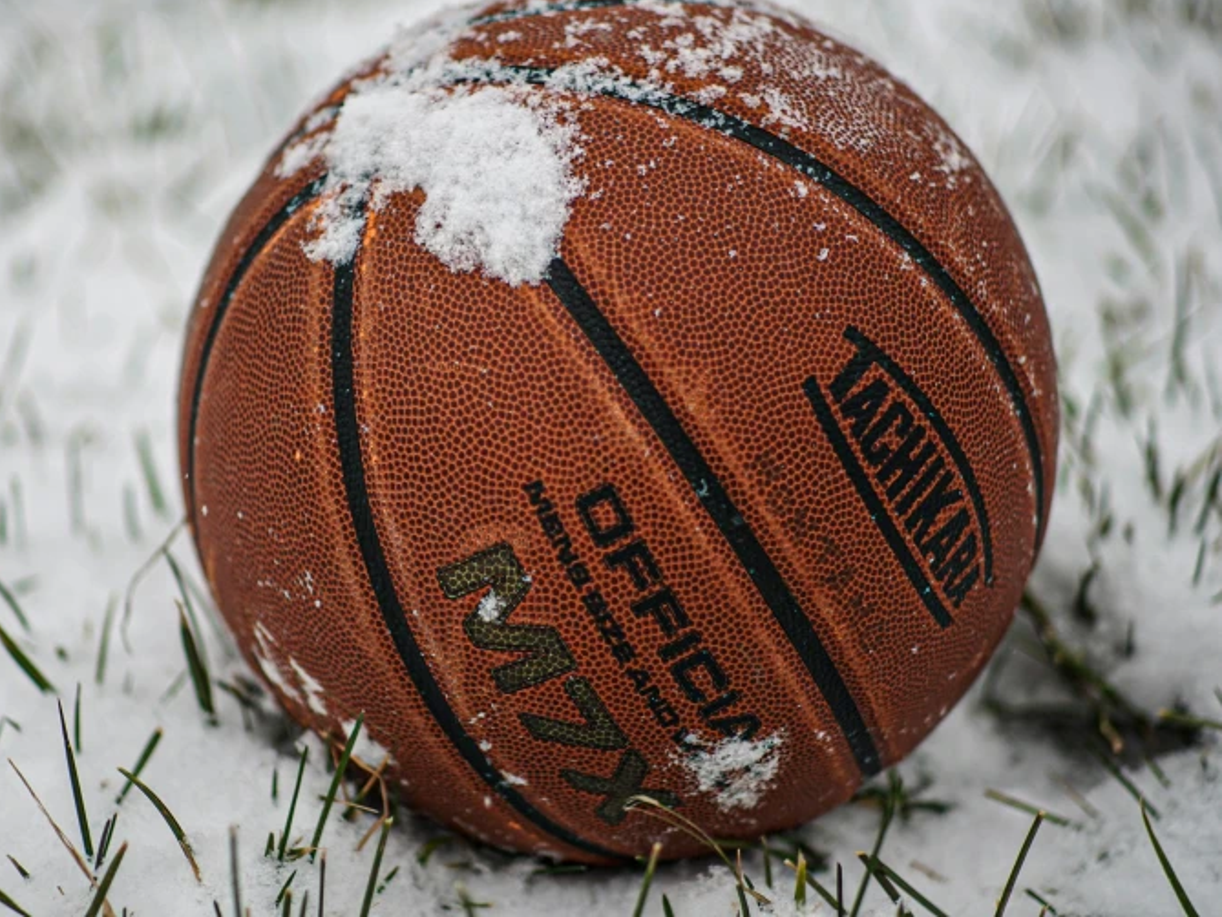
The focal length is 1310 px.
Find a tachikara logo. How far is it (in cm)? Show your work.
Position in the image: (906, 474)
Opposite edges: (844, 331), (965, 594)
Apparent size = sqrt((965 - 844)**2 + (594 - 331)**2) = 289 px
Physical size ~ 7.7 cm
Distance = focal length * physical size / apparent size = 1310 * 7.7 / 289 = 34.9 cm
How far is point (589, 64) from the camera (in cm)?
36.9
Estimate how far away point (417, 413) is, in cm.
34.4
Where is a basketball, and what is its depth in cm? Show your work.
Position in the image: (618, 419)
Opposite edges: (194, 331), (1049, 499)
Apparent size = sqrt((1049 - 194)**2 + (499 - 331)**2) = 871 px
Physical size ~ 23.4 cm
Distance = focal length * physical size / apparent size = 1310 * 23.4 / 871 = 35.2 cm
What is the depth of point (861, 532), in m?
0.34
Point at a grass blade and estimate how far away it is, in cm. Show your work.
Position in the image: (75, 784)
Opposite edges: (59, 700), (90, 857)
Apparent size = sqrt((90 - 59)**2 + (857 - 700)**2) = 160 px
Physical size ~ 4.6 cm
Distance = focal length * physical size / apparent size = 1310 * 4.6 / 160 = 37.7 cm
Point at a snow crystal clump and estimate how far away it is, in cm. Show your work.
Position in the image: (448, 161)
Opposite edges: (298, 143), (576, 194)
Apparent size = sqrt((576 - 298)**2 + (194 - 143)**2) = 283 px
Physical size ~ 7.7 cm
Distance = focal length * physical size / apparent size = 1310 * 7.7 / 283 = 35.6 cm
